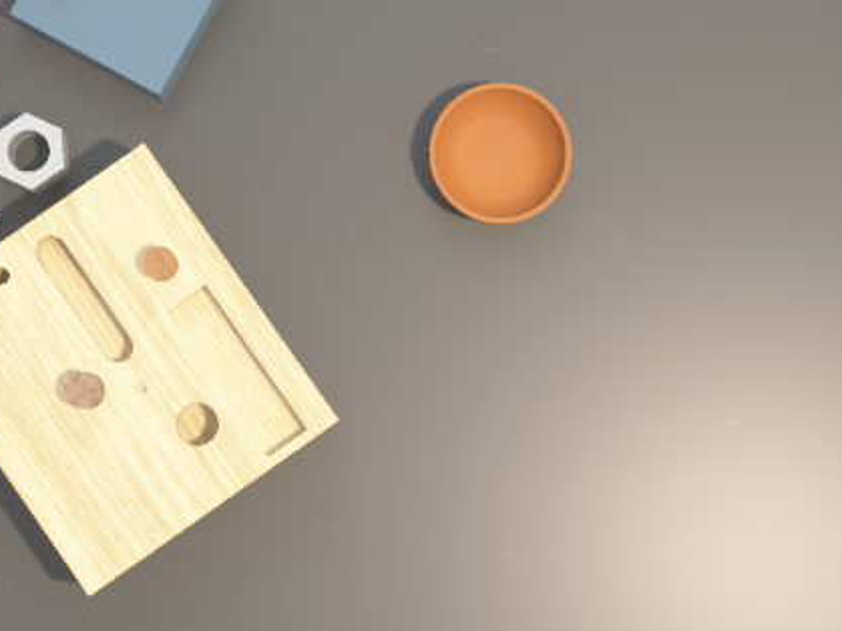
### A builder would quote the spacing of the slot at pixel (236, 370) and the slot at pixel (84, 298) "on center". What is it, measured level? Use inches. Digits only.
4

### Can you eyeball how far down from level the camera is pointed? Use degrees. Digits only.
84

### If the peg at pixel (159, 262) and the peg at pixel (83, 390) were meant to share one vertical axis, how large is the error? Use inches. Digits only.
3

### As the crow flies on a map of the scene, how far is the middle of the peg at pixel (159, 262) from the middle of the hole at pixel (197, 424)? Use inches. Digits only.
3

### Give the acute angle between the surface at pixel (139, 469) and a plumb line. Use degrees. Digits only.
90

